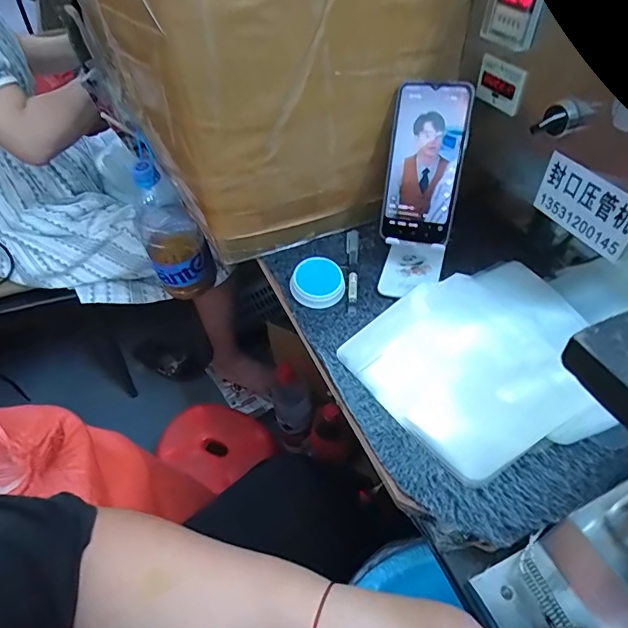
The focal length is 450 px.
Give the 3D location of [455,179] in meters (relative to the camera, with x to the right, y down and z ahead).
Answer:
(0.148, -0.141, 0.471)

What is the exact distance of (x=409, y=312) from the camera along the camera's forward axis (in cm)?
47.6

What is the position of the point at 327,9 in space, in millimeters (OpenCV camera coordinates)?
(12, -270, 398)

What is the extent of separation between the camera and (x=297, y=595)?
0.275 metres

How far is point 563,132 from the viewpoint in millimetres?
390

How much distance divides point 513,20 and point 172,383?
1.151 metres

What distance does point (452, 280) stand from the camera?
1.616 ft

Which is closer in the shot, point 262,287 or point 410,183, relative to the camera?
point 410,183

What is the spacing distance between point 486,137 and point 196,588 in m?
0.572

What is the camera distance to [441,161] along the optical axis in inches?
18.53

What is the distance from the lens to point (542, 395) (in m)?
0.395

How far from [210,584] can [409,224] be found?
0.388m

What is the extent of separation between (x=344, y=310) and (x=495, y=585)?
28.7cm

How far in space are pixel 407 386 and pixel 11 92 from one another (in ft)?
2.470

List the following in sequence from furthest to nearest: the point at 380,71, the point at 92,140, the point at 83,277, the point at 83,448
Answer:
the point at 92,140, the point at 83,277, the point at 83,448, the point at 380,71

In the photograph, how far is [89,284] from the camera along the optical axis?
93.4cm

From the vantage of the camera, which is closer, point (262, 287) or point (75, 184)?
point (75, 184)

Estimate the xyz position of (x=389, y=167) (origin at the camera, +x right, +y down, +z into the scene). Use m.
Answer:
(0.082, -0.158, 0.485)

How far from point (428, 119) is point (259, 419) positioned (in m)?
0.881

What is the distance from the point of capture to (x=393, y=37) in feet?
1.436

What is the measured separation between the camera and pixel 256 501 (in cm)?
54.3

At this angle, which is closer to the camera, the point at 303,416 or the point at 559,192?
the point at 559,192

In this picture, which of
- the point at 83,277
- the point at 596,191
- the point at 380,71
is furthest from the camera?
the point at 83,277
